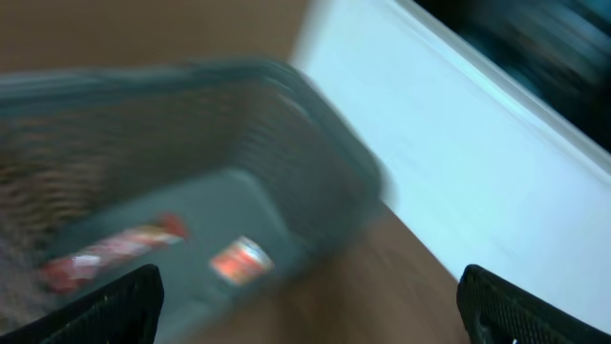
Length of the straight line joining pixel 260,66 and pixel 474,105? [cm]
They're about 39.7 centimeters apart.
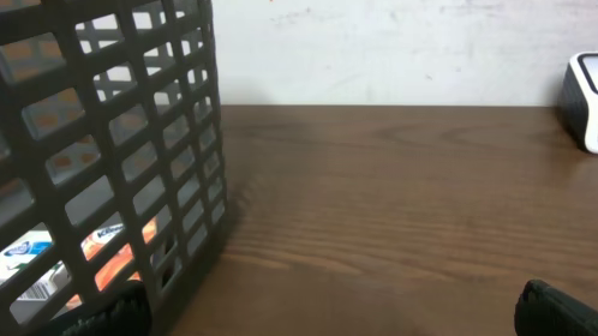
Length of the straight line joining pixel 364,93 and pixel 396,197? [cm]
They're about 25.8 centimeters apart.
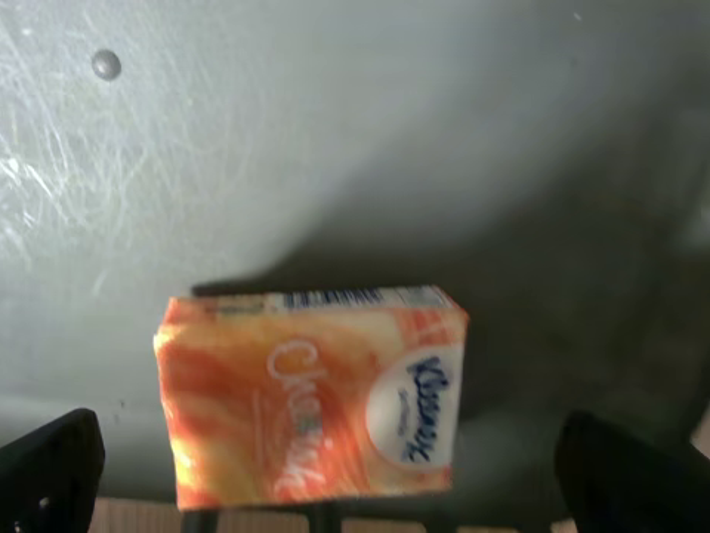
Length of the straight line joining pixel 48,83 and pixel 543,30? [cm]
They're about 12.3 centimeters apart.
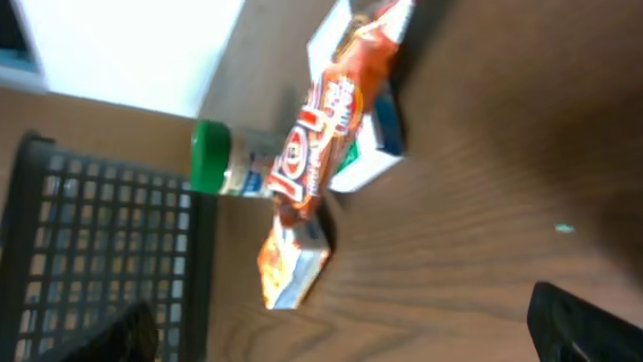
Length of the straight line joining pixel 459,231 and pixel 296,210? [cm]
They're about 10.6 centimeters apart.
